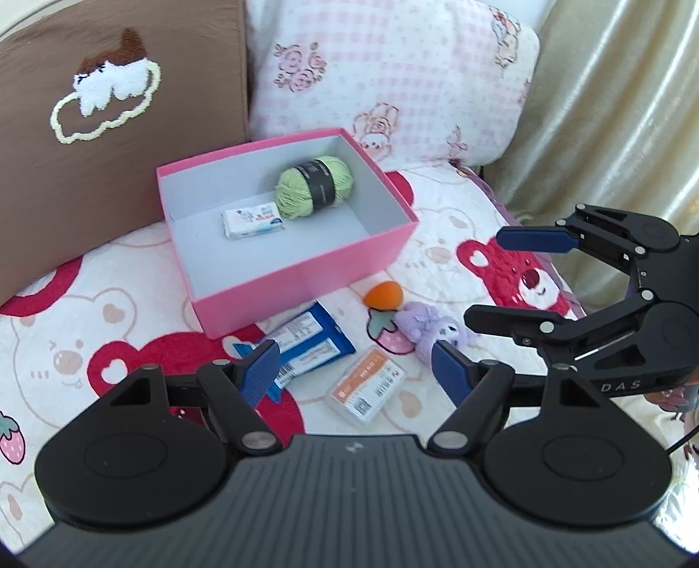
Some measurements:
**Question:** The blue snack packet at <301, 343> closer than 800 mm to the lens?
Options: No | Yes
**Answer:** Yes

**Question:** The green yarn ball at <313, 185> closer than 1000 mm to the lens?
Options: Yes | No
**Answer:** Yes

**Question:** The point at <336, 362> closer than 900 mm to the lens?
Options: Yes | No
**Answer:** Yes

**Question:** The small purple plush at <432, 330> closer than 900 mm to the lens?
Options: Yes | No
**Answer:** Yes

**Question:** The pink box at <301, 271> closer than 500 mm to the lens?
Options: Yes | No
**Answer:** Yes

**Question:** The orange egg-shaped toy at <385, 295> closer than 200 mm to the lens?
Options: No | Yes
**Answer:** No

